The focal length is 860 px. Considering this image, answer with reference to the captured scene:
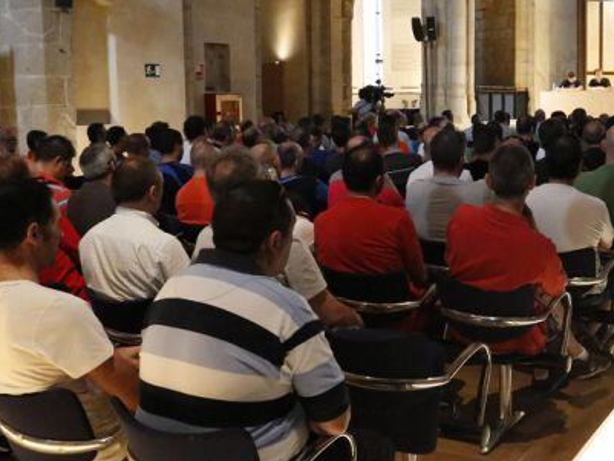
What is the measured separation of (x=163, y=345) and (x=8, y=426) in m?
0.61

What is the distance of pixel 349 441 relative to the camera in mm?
2116

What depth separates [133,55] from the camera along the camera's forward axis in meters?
10.9

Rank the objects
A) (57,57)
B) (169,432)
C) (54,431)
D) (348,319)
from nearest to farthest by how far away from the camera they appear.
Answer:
(169,432) < (54,431) < (348,319) < (57,57)

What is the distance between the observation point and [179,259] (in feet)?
10.6

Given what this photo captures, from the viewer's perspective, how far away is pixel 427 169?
5.13 meters

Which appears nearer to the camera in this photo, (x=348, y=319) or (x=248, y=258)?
(x=248, y=258)

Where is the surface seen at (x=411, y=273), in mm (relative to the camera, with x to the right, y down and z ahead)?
(414, 170, 3418)

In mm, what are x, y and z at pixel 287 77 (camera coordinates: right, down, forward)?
(-378, -3008, 17041)

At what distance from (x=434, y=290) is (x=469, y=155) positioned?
453 centimetres

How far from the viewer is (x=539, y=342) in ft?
11.1

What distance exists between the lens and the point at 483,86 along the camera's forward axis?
17.7 m

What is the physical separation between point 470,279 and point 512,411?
0.69 meters

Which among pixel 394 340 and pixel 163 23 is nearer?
pixel 394 340

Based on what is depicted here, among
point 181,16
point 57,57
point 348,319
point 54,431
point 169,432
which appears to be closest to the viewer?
point 169,432

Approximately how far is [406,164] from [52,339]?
406cm

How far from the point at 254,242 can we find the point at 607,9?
17.6 metres

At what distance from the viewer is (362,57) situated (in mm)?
22754

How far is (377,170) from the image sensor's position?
11.3 feet

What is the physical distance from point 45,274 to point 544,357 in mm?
1997

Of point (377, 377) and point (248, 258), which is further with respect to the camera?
point (377, 377)

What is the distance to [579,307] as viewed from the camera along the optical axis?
3949 millimetres

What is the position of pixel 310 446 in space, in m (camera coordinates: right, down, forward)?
(0.01, 0.52, 2.13)
